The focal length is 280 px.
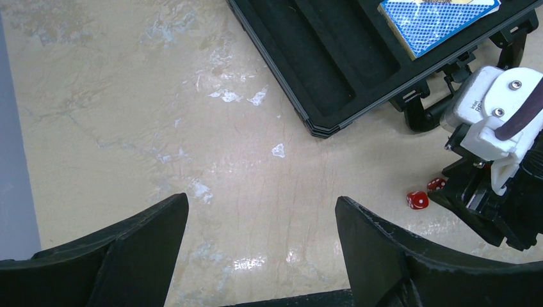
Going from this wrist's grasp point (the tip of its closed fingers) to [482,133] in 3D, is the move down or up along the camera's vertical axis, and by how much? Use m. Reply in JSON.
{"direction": "up", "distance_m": 0.037}

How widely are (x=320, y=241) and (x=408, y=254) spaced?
10.87 inches

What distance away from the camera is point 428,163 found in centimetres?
32.5

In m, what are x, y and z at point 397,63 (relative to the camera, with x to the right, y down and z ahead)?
(0.124, -0.092, 0.277)

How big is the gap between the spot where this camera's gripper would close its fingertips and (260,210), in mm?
199

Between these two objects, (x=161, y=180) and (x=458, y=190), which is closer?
(x=458, y=190)

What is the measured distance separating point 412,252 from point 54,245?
452 mm

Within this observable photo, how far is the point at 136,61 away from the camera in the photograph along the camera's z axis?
355mm

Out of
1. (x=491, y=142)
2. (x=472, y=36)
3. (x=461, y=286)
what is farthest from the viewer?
(x=472, y=36)

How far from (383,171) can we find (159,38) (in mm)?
327

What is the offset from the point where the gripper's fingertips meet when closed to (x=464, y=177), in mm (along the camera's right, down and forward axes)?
(148, -8, 55)

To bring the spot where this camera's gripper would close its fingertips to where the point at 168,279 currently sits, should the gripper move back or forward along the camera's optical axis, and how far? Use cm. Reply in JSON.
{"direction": "back", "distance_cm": 2.8}

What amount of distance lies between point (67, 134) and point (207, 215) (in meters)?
0.219

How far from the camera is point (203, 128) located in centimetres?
34.8

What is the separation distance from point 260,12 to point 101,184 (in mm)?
296

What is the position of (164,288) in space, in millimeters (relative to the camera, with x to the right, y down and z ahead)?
(-47, 57, 116)

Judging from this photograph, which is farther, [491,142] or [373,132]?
[373,132]

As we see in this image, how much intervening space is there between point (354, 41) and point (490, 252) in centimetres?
29.1

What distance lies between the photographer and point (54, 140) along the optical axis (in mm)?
366

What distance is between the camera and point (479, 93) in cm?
16.6

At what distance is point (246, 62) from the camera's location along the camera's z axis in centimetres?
34.3

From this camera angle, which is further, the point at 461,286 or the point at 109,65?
the point at 109,65

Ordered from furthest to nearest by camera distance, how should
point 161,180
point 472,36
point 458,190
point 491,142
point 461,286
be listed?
point 161,180 > point 472,36 > point 458,190 > point 491,142 > point 461,286

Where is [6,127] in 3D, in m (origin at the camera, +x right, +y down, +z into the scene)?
(-0.359, -0.036, 0.367)

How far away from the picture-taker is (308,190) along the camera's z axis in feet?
1.105

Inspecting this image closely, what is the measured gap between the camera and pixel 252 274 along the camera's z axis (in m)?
0.343

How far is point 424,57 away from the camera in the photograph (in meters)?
0.273
